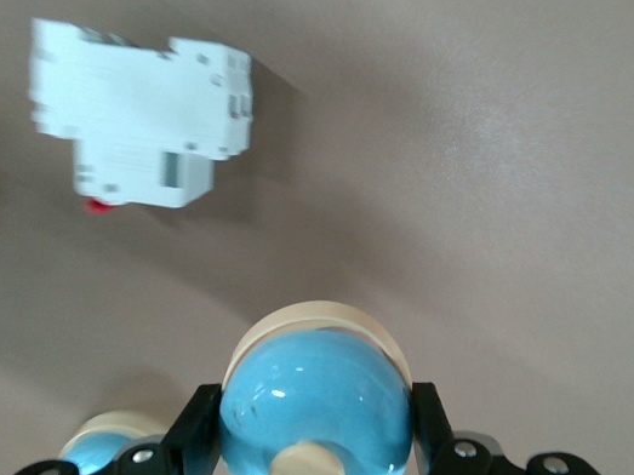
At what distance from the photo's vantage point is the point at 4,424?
283mm

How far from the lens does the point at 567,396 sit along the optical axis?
238mm

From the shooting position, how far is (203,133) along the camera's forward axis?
7.38 inches

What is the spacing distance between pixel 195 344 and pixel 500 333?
158 millimetres

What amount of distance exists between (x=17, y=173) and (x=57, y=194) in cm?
2.1

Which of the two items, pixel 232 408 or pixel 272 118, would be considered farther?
pixel 272 118

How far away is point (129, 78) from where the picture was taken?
18.4 cm

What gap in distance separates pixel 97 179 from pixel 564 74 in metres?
0.202

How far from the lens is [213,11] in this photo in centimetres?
20.5

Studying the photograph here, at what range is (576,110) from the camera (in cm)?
19.8

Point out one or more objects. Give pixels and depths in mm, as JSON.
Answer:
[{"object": "blue bell", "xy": [314, 418], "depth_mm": 123}]

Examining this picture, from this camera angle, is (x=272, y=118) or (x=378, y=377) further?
(x=272, y=118)

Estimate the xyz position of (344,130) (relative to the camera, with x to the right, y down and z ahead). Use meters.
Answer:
(0.013, -0.049, 0.213)

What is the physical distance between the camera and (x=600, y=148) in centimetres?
20.2

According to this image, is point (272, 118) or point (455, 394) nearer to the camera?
point (272, 118)

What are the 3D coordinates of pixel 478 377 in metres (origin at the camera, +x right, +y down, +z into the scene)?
(0.084, 0.073, 0.240)

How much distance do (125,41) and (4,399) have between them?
8.39 inches

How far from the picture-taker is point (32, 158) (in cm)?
23.4
